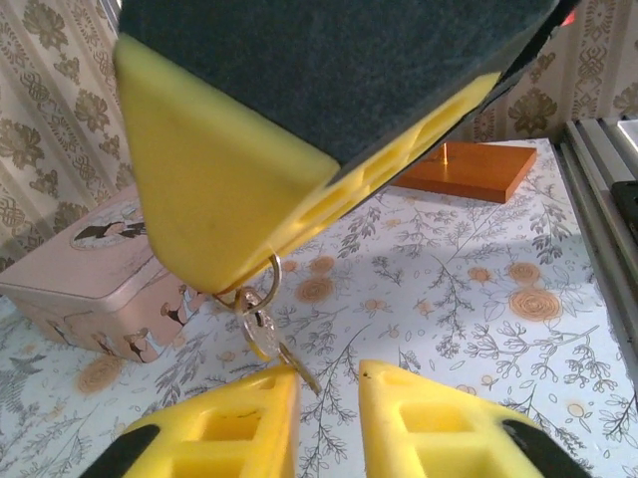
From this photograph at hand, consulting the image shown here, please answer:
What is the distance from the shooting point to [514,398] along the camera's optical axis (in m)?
0.263

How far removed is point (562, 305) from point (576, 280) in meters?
0.035

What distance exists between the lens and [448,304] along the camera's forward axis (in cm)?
34.6

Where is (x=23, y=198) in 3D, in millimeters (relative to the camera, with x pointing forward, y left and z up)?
(564, 439, 60)

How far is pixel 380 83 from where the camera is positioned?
4.6cm

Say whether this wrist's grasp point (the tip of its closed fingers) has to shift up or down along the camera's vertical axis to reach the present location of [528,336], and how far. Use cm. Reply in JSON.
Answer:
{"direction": "down", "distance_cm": 4.1}

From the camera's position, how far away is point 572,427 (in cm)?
24.0

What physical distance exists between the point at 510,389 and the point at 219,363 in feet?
0.775

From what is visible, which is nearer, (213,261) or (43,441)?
(213,261)

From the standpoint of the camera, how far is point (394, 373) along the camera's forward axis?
3.26 inches

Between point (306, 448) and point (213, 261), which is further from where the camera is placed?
point (306, 448)

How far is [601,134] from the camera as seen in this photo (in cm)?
53.5

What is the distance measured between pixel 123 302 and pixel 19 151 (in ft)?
1.319

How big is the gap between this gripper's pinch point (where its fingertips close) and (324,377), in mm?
230

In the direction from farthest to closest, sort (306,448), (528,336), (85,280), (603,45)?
(603,45) > (85,280) > (528,336) > (306,448)

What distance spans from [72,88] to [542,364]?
2.481ft

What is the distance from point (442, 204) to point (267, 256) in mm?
445

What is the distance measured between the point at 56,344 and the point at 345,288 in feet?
1.051

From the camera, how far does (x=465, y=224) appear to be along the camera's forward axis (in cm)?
43.8

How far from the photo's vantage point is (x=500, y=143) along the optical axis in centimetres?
57.5

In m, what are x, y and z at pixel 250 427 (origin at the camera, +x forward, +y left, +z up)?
(0.066, 0.012, -0.032)

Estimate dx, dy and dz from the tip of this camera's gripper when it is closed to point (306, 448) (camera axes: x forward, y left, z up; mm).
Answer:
(172, 13, -110)

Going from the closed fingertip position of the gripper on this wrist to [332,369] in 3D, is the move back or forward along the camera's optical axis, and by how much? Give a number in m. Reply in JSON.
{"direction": "forward", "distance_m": 0.222}

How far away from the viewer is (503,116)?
615 mm

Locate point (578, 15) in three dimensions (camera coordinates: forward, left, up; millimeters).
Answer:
(513, -342, 300)

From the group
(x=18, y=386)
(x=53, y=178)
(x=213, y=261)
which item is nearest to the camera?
(x=213, y=261)
